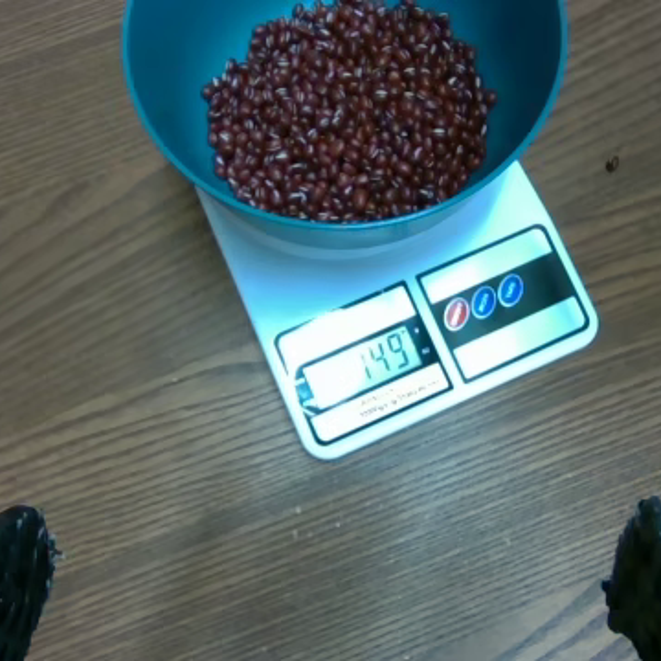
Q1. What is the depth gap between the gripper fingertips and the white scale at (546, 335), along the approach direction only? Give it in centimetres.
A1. 18.3 cm

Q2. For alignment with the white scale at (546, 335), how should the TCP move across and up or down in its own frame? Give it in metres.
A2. 0.097 m to the right and 0.053 m down

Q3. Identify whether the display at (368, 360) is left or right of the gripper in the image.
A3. right

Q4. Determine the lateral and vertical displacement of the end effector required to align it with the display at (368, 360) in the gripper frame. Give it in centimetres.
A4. 1.2 cm to the right and 6.2 cm down

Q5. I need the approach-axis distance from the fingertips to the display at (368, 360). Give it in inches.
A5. 6.9 in

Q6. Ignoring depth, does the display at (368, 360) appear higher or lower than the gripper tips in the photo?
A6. higher

